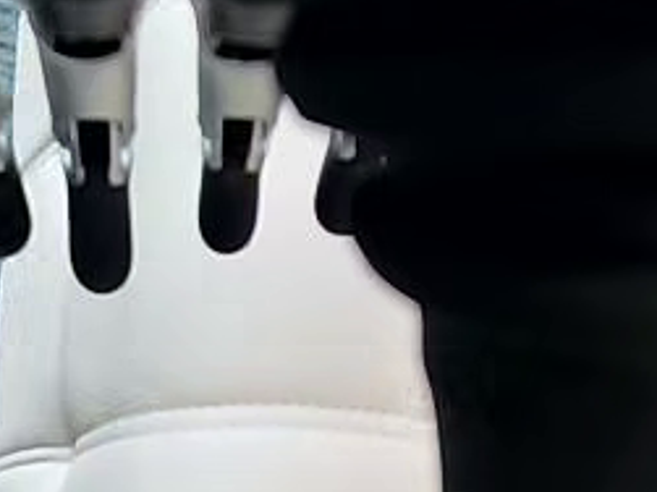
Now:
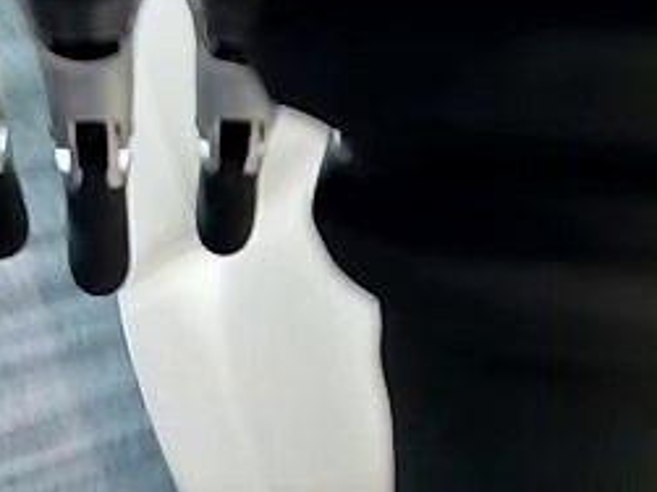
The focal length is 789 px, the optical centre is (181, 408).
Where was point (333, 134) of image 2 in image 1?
on the gripper
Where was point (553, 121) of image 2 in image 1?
on the gripper
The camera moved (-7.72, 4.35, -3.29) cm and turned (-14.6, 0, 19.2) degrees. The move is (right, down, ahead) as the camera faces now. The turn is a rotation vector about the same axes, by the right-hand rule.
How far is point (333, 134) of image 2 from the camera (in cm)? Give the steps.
Same point in image 1: it moves with the camera, so can't triangulate
Depth by eye ≈ 6.9 cm
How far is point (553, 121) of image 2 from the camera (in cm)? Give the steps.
Same point in image 1: it moves with the camera, so can't triangulate
Depth by eye ≈ 5.6 cm
